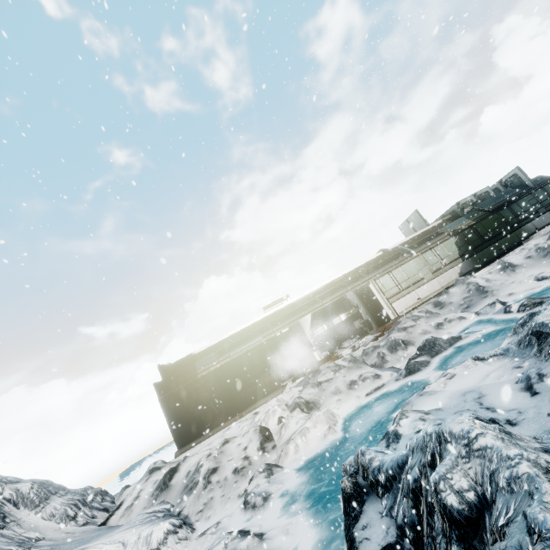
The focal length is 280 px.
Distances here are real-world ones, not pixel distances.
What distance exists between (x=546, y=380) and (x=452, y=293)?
11470mm

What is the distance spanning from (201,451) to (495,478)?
1162 centimetres

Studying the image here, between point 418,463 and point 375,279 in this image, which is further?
point 375,279

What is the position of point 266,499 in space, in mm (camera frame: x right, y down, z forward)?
(-188, 5162, 6316)

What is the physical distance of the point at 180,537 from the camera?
6523 mm

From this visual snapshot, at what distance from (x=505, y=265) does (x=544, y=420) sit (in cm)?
1296

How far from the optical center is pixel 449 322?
11867 mm

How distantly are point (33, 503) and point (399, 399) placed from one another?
1244 centimetres

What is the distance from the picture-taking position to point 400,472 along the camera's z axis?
3701mm

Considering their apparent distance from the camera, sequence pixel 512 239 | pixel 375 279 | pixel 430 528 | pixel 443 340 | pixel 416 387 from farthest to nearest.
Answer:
pixel 512 239 > pixel 375 279 > pixel 443 340 > pixel 416 387 > pixel 430 528

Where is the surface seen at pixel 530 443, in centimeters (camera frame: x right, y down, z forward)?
(247, 163, 266)

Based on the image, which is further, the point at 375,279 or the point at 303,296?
the point at 303,296

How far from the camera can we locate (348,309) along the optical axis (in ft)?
83.9

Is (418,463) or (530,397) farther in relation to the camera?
(530,397)

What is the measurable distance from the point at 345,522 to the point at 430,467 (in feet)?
5.95

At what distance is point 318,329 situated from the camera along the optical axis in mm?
24766

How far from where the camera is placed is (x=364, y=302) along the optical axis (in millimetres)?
17203

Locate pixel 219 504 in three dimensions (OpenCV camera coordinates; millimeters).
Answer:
(-1508, 6230, 7480)

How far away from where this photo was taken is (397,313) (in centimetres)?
1694

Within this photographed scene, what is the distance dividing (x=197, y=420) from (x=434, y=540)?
13881 millimetres

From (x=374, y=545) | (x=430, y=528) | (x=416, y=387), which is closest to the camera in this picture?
(x=430, y=528)

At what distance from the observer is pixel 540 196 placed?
20.4m

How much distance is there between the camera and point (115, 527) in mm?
8789
